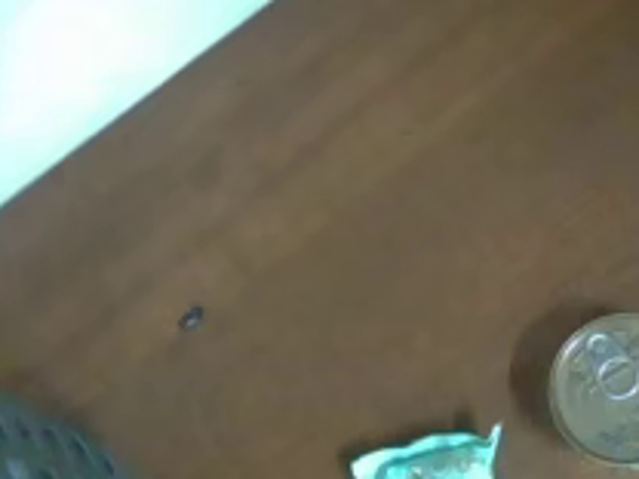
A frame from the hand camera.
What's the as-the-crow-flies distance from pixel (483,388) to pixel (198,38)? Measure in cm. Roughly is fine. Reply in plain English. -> Straight-line distance, pixel (483,388) to pixel (198,38): 29 centimeters.
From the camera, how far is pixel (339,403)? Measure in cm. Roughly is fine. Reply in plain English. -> The camera's distance to pixel (339,403) comes out to 56 centimeters.
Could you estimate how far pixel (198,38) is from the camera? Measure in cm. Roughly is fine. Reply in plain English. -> Pixel (198,38) appears at a camera distance of 66 centimeters.
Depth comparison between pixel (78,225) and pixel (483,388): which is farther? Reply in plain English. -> For pixel (78,225) versus pixel (483,388), the deeper object is pixel (78,225).
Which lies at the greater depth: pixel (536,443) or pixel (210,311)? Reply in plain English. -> Of pixel (536,443) and pixel (210,311), the camera is farther from pixel (210,311).
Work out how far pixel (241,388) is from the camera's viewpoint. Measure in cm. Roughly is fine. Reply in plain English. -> Pixel (241,388) is at a depth of 58 centimeters.
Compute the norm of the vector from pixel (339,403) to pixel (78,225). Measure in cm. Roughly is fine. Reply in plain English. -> The distance from pixel (339,403) to pixel (78,225) is 21 centimeters.
